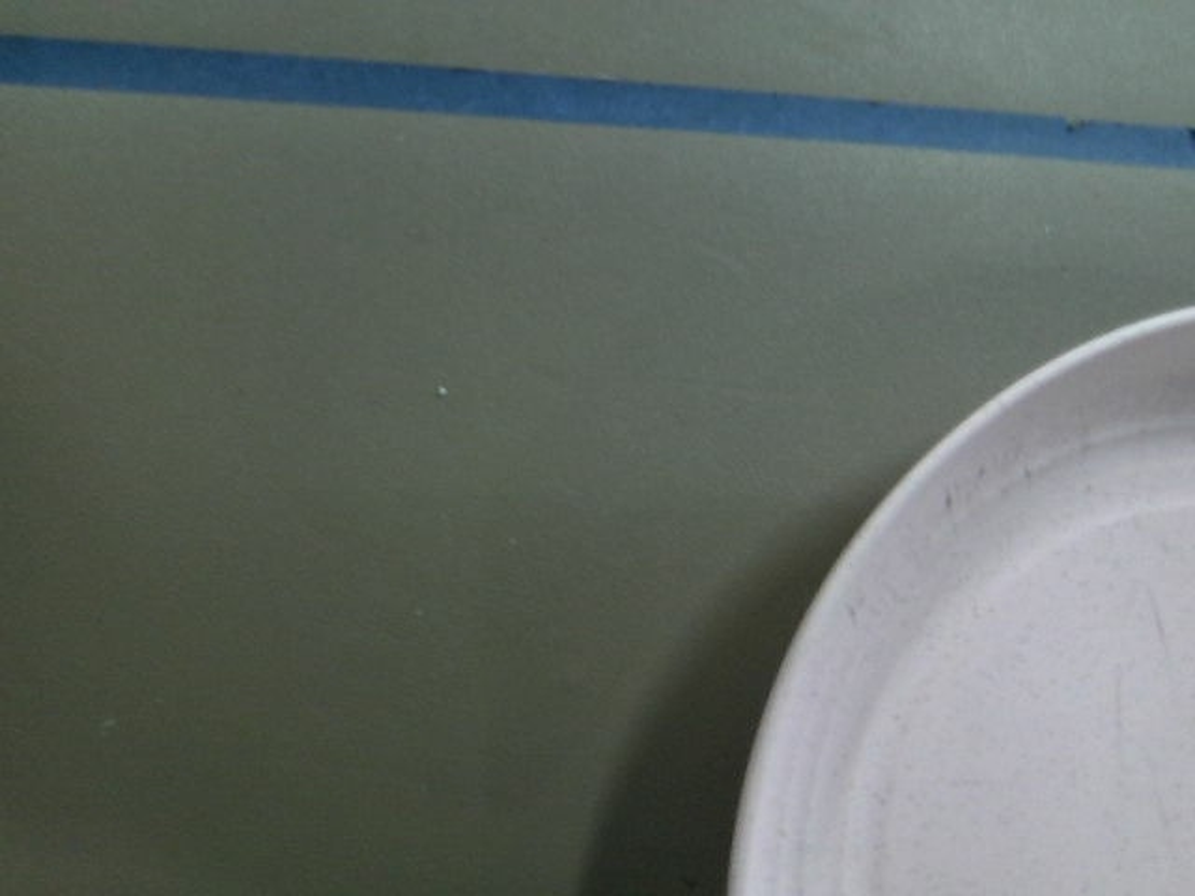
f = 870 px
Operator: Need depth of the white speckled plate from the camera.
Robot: 17.6 centimetres
